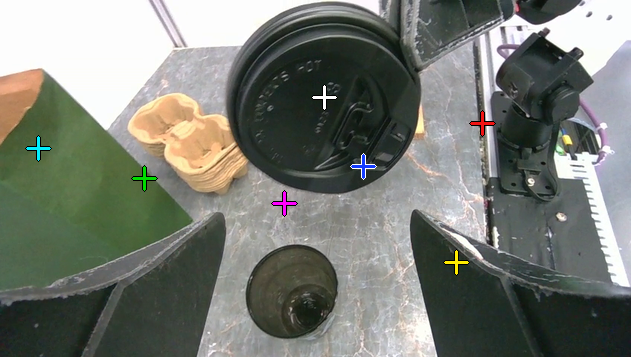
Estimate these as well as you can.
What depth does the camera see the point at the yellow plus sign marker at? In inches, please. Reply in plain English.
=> About 3.9 inches from the camera.
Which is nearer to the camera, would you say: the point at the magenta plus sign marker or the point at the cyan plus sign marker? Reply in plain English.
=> The point at the cyan plus sign marker is the nearer one.
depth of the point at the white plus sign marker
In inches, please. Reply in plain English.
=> Looks like 5.1 inches.
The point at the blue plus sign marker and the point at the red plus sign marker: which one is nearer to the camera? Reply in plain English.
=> The point at the blue plus sign marker is closer to the camera.
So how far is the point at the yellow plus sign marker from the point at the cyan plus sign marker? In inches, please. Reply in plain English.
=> Best guess: 11.7 inches.
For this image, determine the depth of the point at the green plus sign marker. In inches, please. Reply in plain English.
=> Maybe 14.6 inches.
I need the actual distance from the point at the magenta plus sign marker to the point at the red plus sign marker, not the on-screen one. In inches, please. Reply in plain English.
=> Straight line: 13.2 inches.
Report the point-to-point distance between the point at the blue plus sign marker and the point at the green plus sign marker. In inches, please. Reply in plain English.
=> That's roughly 12.3 inches.
